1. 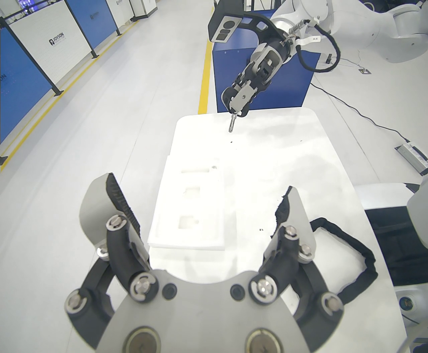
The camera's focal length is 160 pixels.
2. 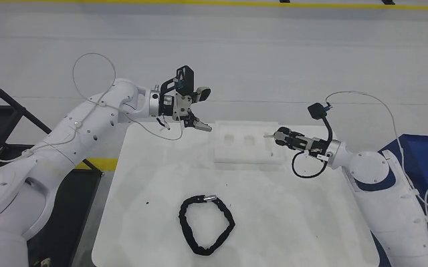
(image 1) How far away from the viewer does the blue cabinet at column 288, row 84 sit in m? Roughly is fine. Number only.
0.65
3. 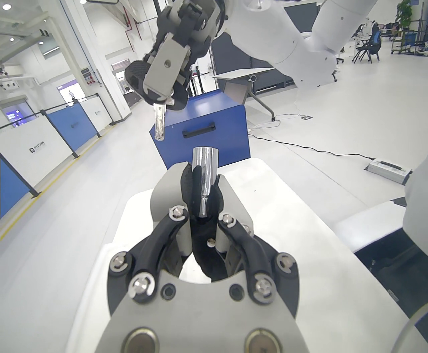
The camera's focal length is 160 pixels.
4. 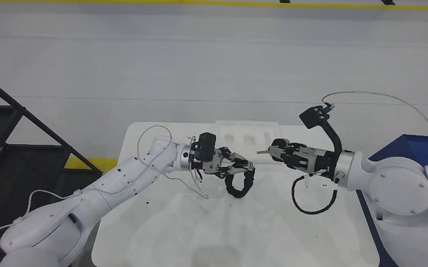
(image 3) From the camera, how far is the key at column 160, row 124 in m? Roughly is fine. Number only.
0.15
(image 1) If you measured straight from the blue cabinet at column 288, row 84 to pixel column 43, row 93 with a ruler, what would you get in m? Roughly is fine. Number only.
3.52
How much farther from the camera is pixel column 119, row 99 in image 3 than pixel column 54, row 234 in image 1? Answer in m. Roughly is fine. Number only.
4.10
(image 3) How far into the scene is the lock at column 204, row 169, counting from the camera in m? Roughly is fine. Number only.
0.12
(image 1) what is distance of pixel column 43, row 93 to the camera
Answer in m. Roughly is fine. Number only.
2.34
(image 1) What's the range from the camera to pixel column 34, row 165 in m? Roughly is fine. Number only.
1.64
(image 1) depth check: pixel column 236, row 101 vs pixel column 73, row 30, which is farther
pixel column 73, row 30
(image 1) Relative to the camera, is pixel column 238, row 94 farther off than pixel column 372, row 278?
Nope.
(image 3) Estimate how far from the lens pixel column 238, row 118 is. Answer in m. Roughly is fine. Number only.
0.65
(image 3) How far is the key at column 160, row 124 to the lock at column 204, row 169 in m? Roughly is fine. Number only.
0.06
